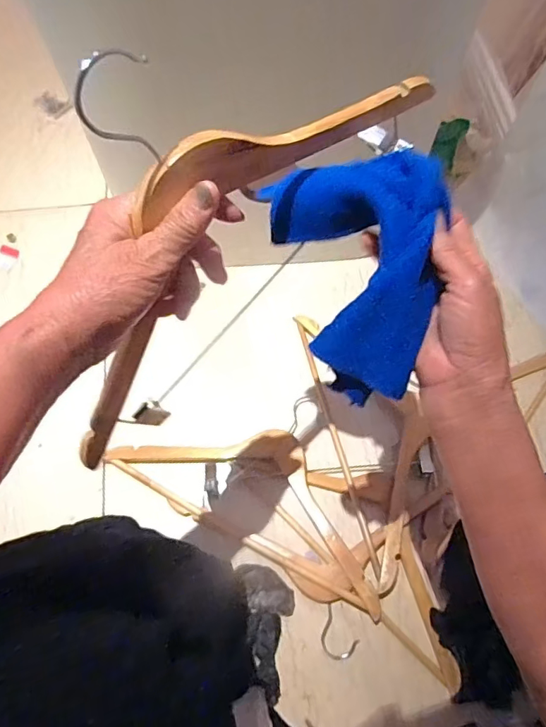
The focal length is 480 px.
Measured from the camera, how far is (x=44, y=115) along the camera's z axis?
85.1 centimetres

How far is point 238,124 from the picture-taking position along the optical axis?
547 mm

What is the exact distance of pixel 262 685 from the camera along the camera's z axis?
57.3cm

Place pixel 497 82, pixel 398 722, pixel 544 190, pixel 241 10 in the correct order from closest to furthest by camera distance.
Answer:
pixel 241 10, pixel 398 722, pixel 544 190, pixel 497 82

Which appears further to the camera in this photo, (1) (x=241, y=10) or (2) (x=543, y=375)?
(2) (x=543, y=375)

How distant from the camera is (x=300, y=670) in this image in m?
0.584

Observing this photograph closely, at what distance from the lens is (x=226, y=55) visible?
50.1 centimetres

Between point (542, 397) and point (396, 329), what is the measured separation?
1.632 feet

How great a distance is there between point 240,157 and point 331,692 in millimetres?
595

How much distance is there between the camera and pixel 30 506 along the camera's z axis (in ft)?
2.111

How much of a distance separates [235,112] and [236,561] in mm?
544

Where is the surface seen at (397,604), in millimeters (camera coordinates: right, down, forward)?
(159, 306, 610)

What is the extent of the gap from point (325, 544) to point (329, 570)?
0.030m

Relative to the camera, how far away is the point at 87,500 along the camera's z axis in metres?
0.657

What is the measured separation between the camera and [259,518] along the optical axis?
0.644m

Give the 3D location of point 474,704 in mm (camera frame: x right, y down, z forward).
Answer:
(232, 392, 547)

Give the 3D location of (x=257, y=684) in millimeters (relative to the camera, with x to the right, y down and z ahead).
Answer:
(-18, 377, 572)

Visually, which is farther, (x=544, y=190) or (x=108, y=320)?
(x=544, y=190)

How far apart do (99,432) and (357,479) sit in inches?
15.73

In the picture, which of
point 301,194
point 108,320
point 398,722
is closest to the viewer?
point 108,320

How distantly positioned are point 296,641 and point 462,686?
0.199 metres

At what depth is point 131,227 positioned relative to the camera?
27.2 centimetres

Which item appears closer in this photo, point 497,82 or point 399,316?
point 399,316
